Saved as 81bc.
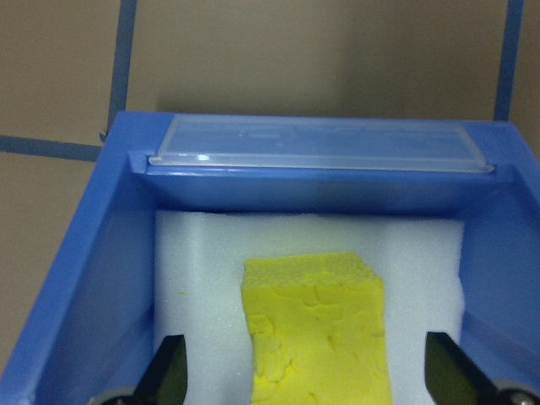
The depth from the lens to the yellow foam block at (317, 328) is 15.7 cm.
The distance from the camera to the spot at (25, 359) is 11.5 cm.
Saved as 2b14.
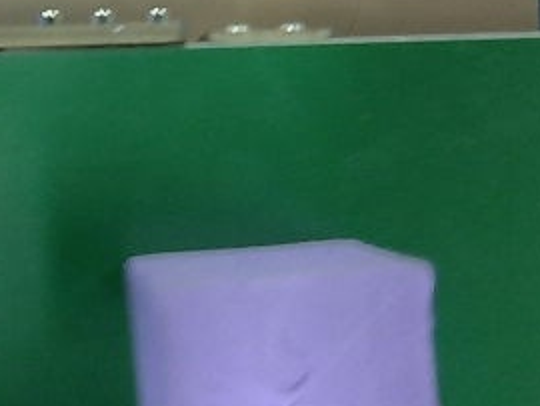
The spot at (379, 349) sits 23.4 cm from the camera.
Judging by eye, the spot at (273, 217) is 24.6 cm from the camera.
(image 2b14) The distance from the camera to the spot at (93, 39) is 23.2 cm.
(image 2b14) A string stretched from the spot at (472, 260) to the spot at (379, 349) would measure 4.1 cm.
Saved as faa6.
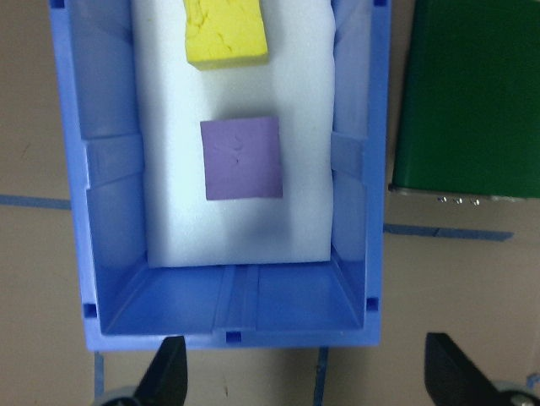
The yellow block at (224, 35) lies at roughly 28.1 cm from the camera.
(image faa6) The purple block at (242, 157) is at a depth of 29.7 cm.
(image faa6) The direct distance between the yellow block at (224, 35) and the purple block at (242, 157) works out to 8.8 cm.
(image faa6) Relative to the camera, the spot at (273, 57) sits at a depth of 33.8 cm.
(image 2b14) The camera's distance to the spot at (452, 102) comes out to 25.2 cm.
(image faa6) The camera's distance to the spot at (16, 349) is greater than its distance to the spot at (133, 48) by 8.9 cm.
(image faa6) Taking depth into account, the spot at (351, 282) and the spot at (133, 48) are 26.6 cm apart.
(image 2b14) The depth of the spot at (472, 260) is 25.6 cm.
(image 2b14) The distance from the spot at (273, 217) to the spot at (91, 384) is 6.5 cm.
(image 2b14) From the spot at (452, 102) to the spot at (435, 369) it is 7.0 cm.
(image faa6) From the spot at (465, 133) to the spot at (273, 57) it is 17.3 cm.
